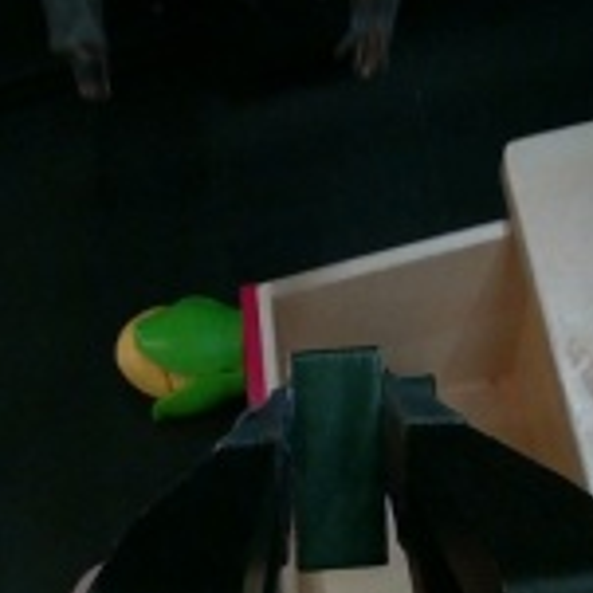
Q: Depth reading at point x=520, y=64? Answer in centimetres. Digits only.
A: 44.5
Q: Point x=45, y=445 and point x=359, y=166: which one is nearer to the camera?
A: point x=45, y=445
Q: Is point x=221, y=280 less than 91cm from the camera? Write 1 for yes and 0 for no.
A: 1
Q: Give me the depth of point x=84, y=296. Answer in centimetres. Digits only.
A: 41.0
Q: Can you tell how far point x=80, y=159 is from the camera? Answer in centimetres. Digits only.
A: 47.5
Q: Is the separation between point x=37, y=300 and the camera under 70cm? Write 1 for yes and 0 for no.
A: 1
